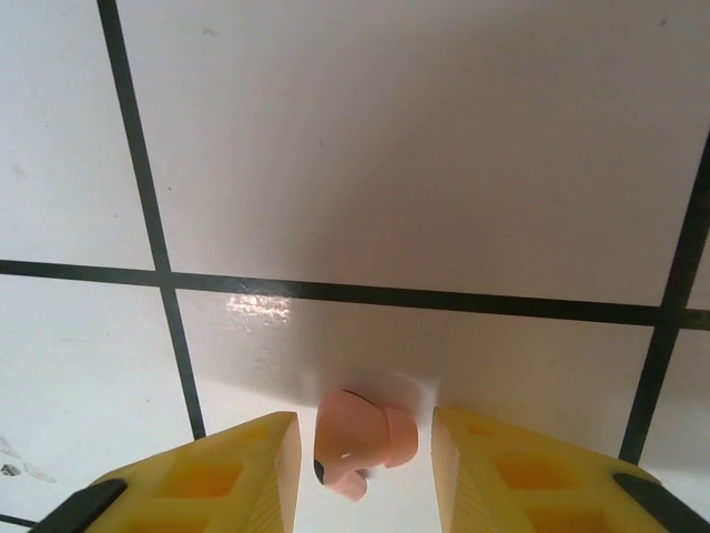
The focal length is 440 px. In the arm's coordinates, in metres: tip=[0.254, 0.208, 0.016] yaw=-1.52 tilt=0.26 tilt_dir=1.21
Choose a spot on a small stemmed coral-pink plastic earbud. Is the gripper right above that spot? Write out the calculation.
Small stemmed coral-pink plastic earbud: pixel (361, 435)
Spot straight below the gripper: (364, 433)
Offset right in the picture ≈ 0.000 m
Offset up in the picture ≈ 0.002 m
Picture right, in the arm's axes = (cos(yaw), sin(yaw)) = (cos(-1.52), sin(-1.52)) = (0.051, -0.999)
Picture up, in the arm's axes = (-sin(yaw), cos(yaw)) = (0.999, 0.051)
Move = offset right * picture right + offset up * picture up = 0.000 * (0.051, -0.999) + 0.002 * (0.999, 0.051) = (0.002, 0.000) m
New position = tip + move = (0.254, 0.208) + (0.002, 0.000) = (0.256, 0.208) m
Distance to move = sqrt(0.002^2 + 0.000^2) = 0.002 m
Lined up (within 0.02 m)? 0.002 < 0.02, so yes
